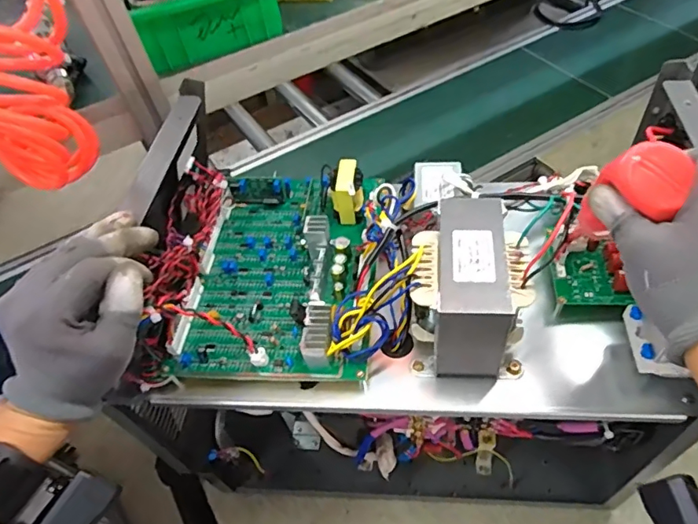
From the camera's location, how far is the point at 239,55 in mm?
614

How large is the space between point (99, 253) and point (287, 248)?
0.191m

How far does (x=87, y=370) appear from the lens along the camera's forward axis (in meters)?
0.335

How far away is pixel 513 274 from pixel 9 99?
44.2cm

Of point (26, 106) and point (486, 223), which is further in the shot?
point (26, 106)

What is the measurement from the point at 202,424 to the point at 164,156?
0.349 m

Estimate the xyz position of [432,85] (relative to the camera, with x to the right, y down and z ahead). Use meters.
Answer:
(0.211, -0.436, 1.232)

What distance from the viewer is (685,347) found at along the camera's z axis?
0.259 meters

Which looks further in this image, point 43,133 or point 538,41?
point 538,41

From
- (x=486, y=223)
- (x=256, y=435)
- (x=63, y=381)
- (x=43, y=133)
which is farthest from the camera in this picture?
(x=256, y=435)

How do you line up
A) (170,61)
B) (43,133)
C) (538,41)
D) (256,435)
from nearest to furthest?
(43,133), (170,61), (256,435), (538,41)

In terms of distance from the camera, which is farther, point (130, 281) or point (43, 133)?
point (43, 133)

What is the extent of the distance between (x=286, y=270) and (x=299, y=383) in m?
0.115

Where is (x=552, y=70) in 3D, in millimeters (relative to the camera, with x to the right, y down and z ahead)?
(526, -490, 1253)

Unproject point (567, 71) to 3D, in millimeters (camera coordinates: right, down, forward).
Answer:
(559, -485, 1241)

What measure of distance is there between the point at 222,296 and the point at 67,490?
19.5 cm

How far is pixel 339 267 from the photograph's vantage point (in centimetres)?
46.0

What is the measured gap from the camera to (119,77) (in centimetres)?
55.1

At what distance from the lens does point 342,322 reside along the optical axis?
419mm

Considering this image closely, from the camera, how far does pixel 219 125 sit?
5.926ft

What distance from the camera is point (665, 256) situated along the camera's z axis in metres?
0.270

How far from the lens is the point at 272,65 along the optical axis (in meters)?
0.650

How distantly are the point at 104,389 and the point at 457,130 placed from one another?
973 millimetres
